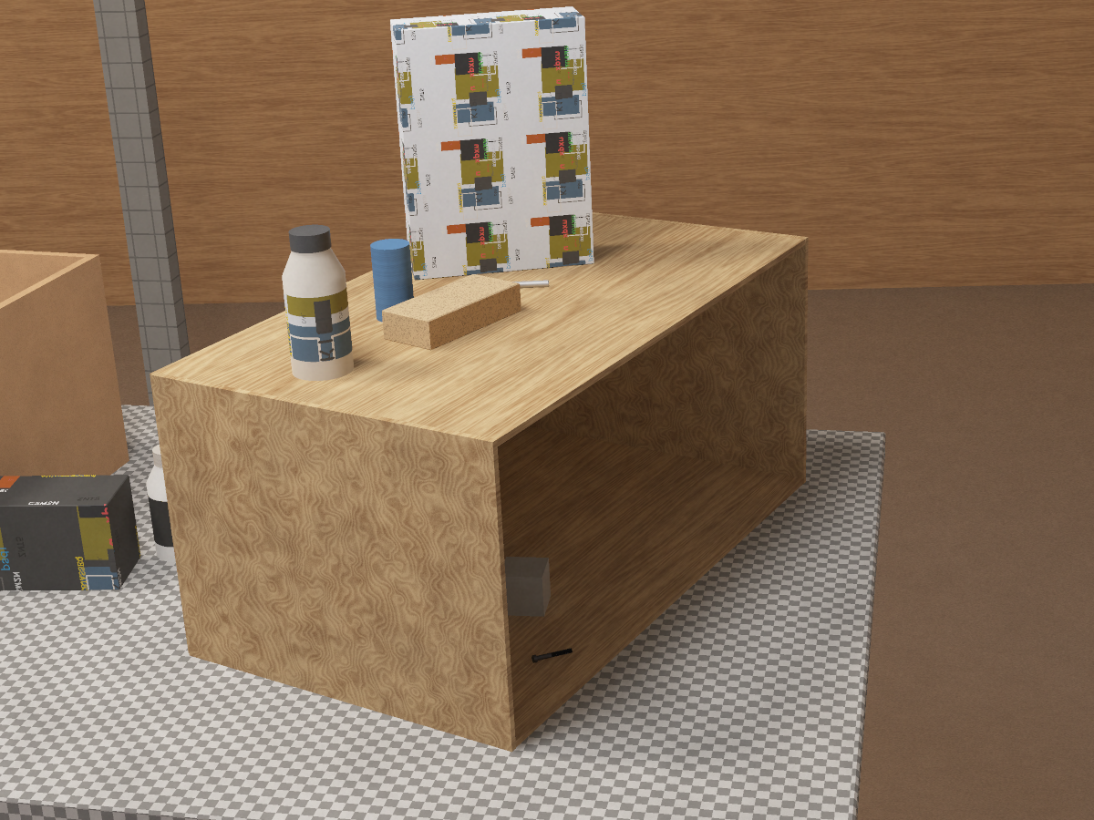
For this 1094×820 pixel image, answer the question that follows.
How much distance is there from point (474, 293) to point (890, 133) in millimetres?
3117

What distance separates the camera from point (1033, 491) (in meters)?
3.304

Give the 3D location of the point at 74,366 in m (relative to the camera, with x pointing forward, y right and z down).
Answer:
(1.693, -0.455, -0.042)

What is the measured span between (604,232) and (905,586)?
1.527 meters

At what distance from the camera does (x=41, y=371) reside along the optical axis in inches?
64.63

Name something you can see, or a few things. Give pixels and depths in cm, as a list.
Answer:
- cube (527, 586): 143.2 cm
- bolt (551, 655): 137.3 cm

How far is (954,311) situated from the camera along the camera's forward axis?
4.282 metres

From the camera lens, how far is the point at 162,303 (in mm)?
3181

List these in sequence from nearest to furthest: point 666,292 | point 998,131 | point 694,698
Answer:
point 694,698, point 666,292, point 998,131

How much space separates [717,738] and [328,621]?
0.301m

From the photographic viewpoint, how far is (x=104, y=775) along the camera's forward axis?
1.261 metres

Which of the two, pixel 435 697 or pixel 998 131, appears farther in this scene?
pixel 998 131

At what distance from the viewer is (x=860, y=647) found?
138.1 cm

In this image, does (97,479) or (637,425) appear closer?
(97,479)

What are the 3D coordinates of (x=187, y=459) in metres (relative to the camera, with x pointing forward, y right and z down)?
(1.340, -0.274, 0.038)

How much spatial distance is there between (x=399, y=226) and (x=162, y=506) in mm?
2993

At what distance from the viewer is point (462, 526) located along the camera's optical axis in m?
1.215

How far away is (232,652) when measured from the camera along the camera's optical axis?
1389 millimetres
